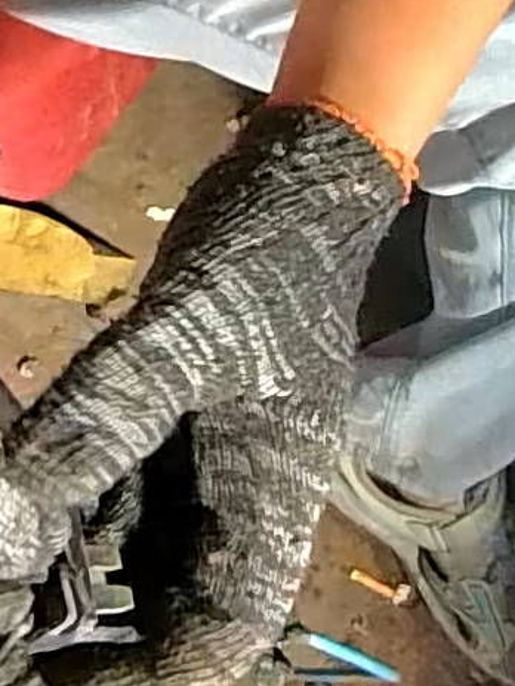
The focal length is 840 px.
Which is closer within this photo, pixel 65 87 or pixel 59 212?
pixel 65 87

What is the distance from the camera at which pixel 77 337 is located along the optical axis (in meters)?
0.709

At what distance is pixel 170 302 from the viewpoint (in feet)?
0.630

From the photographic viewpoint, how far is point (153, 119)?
75.8cm

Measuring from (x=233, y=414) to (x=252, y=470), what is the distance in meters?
0.014

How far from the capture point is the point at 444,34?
9.74 inches

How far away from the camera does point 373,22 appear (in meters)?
0.245

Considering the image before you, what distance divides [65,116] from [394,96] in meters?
0.384

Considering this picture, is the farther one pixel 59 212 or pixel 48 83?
pixel 59 212

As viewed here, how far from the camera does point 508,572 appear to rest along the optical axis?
62.0 centimetres

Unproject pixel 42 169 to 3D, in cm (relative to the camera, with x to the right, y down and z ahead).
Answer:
(-15.9, -12.8, 60.1)

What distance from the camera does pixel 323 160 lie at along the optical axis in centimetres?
22.4

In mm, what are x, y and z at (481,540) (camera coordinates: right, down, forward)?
(150, 132, 609)

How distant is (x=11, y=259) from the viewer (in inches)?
27.79

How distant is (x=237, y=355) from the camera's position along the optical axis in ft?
0.654

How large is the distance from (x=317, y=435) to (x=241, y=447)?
1.9 centimetres

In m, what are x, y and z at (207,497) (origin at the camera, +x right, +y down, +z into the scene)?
(-0.013, 0.038, 0.215)

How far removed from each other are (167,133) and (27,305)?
203 millimetres

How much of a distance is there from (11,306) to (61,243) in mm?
70
